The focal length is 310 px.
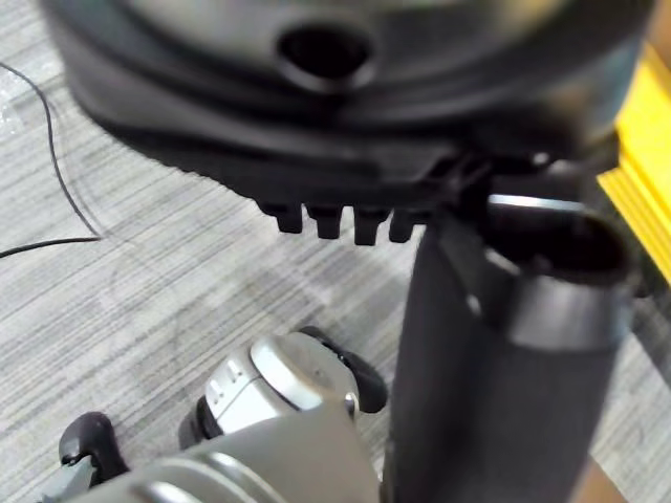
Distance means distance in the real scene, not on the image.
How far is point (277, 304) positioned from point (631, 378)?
2.534ft

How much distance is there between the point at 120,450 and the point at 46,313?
271 mm

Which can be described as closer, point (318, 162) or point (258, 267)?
point (318, 162)

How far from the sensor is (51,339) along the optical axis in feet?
1.772

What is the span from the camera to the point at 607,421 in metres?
0.662

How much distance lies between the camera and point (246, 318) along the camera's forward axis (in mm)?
580

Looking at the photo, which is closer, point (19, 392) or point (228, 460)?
point (228, 460)

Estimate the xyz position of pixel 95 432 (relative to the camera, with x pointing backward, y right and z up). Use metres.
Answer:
(-0.527, -0.431, -0.277)

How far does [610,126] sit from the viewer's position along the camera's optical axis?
0.162ft

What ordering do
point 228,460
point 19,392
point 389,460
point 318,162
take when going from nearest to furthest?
point 318,162 → point 389,460 → point 228,460 → point 19,392

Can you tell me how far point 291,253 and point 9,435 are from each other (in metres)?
0.576

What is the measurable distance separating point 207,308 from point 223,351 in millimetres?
84

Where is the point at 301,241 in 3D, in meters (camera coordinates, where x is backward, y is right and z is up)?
(-0.598, -0.092, 0.052)

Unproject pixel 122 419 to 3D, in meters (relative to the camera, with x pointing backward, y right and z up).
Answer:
(-0.545, -0.397, -0.263)

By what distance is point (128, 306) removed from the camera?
1.834 ft

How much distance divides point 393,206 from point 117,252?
0.656 metres

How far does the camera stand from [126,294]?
0.560 metres

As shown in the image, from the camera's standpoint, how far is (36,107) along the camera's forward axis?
0.571m

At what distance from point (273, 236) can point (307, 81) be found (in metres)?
0.568

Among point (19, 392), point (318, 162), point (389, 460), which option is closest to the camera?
point (318, 162)

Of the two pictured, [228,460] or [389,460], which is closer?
[389,460]

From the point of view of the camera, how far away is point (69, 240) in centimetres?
55.8

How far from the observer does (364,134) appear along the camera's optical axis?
0.048 m
